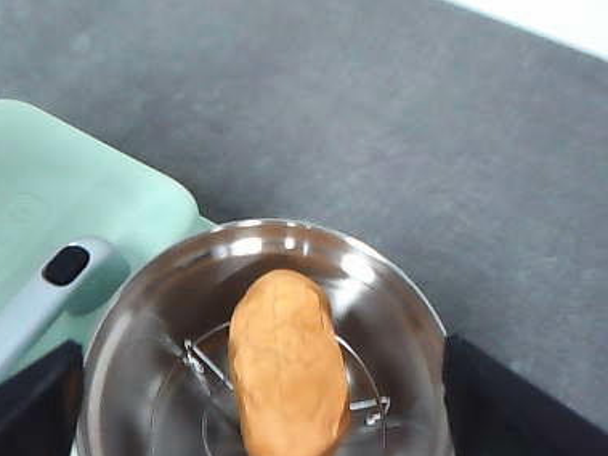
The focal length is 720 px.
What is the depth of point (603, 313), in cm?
46.0
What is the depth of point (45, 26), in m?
0.611
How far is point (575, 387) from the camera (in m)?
0.433
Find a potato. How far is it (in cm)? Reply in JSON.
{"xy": [289, 374], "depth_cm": 29.5}
